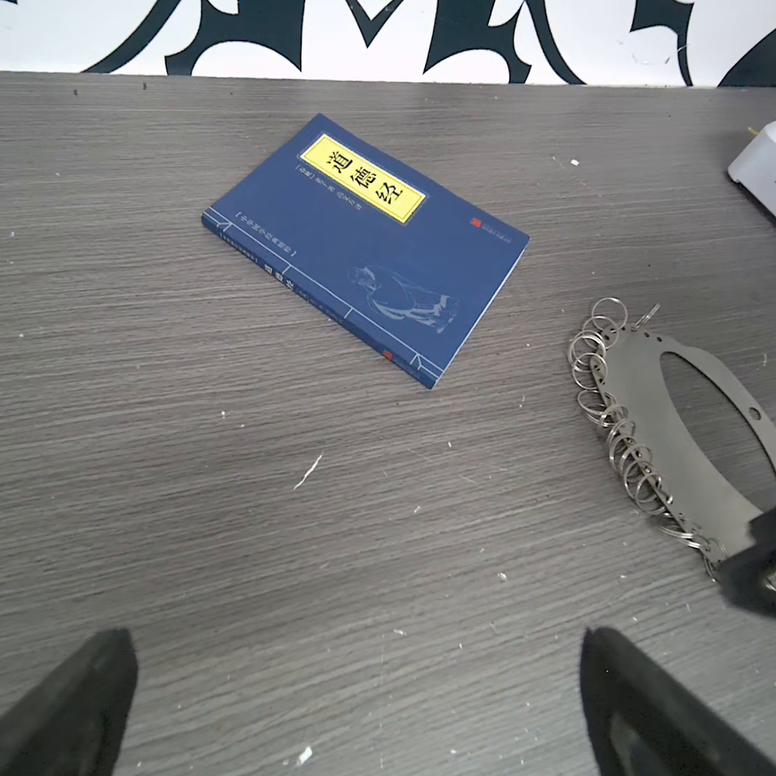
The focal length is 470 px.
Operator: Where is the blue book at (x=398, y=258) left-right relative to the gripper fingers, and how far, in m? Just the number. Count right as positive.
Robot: +0.035
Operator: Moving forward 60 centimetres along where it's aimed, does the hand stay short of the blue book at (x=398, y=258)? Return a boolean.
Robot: false
